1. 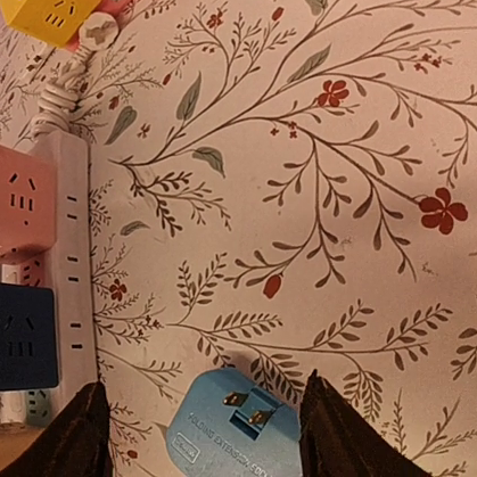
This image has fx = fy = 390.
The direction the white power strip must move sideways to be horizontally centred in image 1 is right.
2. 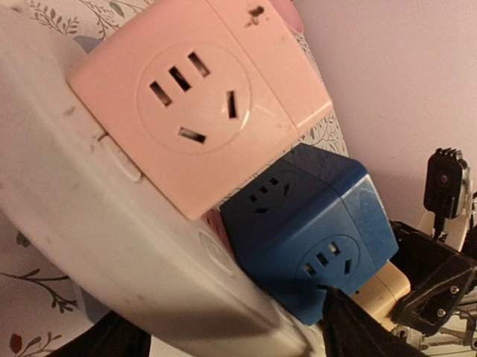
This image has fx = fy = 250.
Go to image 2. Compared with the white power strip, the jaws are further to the right in the image.
